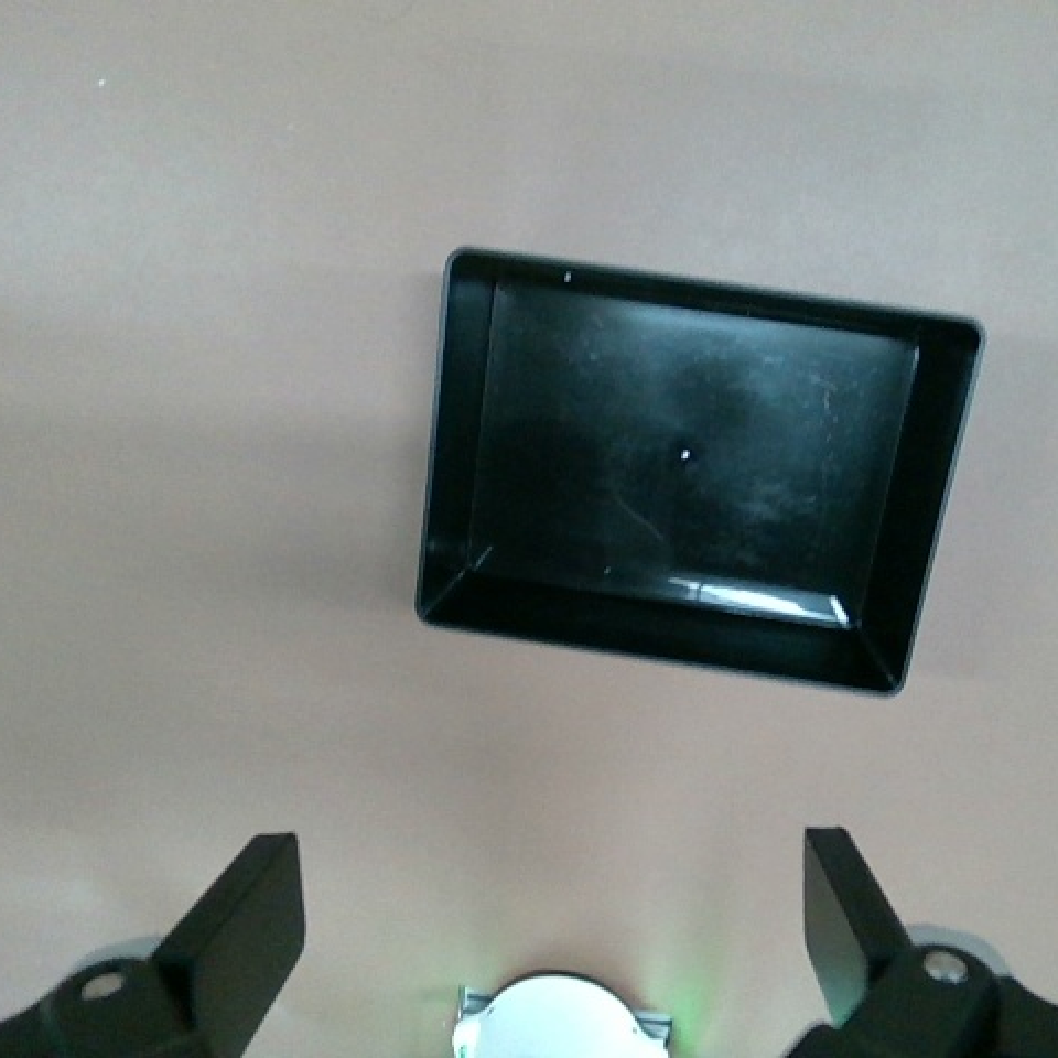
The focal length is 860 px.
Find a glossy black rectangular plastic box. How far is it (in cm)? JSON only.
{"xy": [684, 472], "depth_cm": 63.9}
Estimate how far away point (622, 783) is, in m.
0.701
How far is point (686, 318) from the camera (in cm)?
61.1
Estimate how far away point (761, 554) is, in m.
0.648
